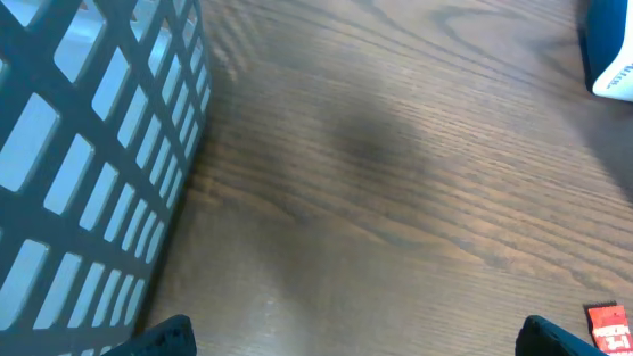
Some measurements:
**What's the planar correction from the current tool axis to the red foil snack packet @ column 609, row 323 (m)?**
right 0.214, down 0.150

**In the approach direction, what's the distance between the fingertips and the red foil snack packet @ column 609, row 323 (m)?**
0.160

